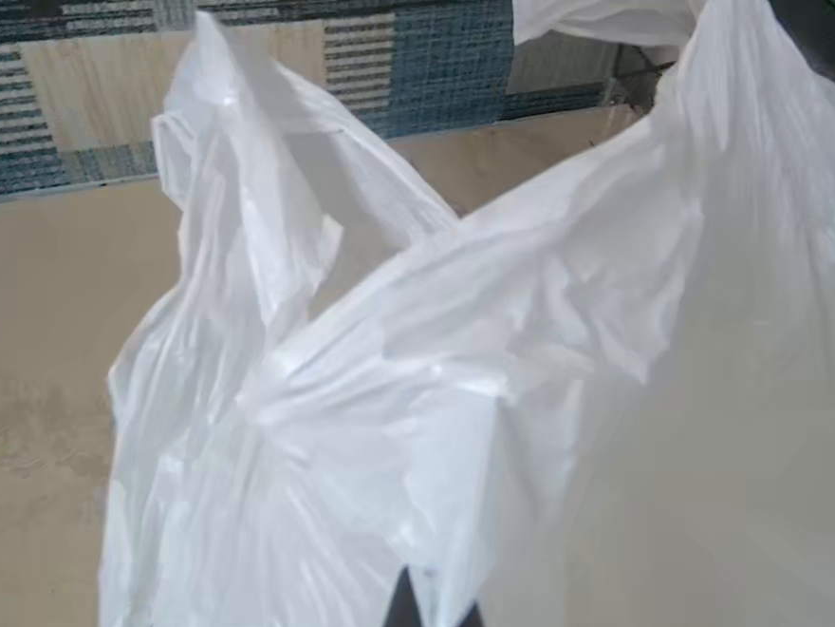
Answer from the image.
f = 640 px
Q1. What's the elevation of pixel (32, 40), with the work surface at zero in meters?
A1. 0.10

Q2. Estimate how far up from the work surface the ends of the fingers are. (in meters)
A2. 0.33

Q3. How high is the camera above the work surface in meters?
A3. 0.43

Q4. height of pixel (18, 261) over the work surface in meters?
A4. 0.00

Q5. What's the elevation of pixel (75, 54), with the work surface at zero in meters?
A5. 0.09

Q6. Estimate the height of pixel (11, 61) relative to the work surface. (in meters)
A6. 0.09

